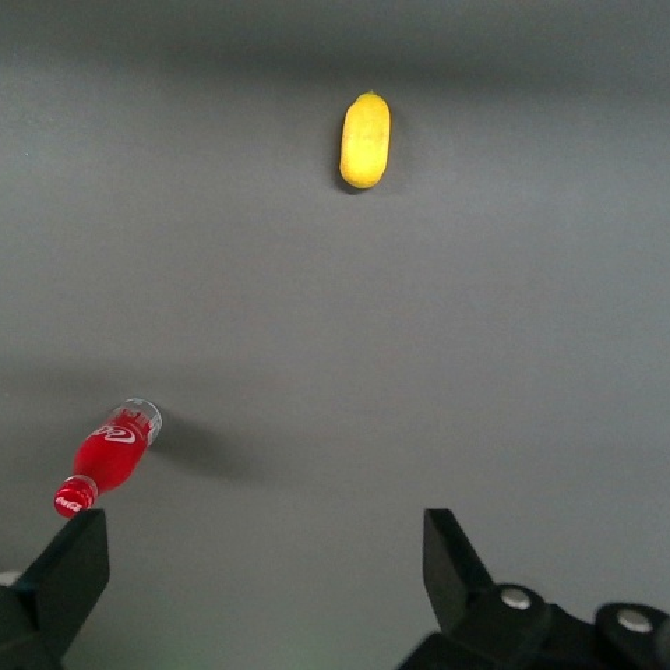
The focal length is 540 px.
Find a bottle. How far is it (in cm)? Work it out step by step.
Pixel: (108, 457)
Edges: (84, 443), (128, 475)
Size in the image = √((128 - 84)² + (475 - 443)²) = 54 px
Actual size ≈ 4.9 cm
Depth = focal length · actual size / size in the image = 540 · 4.9 / 54 = 49.0 cm
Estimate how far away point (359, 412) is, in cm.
60.3
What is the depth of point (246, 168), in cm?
55.0
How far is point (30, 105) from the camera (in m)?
0.533
